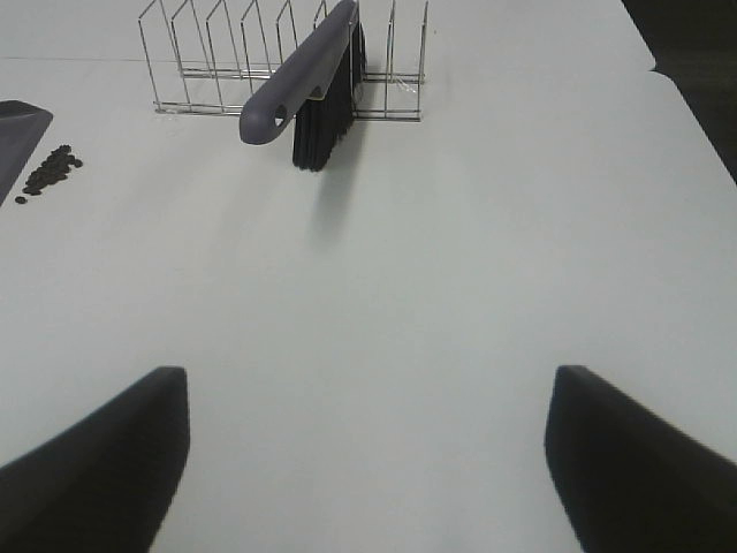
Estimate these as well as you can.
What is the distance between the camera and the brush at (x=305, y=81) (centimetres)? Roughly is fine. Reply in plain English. From the viewpoint of this photo, the brush at (x=305, y=81) is 47 cm away.
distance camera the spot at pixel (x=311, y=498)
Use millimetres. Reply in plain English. Relative to the camera, the spot at pixel (x=311, y=498) sits at a depth of 354 mm.
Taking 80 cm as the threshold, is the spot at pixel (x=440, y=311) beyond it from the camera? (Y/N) N.
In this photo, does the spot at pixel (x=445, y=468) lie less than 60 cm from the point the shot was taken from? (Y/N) Y.
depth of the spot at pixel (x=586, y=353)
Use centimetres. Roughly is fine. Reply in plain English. The depth of the spot at pixel (x=586, y=353) is 43 cm.
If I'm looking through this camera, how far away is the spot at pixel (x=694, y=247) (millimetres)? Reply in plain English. From the lens, the spot at pixel (x=694, y=247) is about 500 mm away.
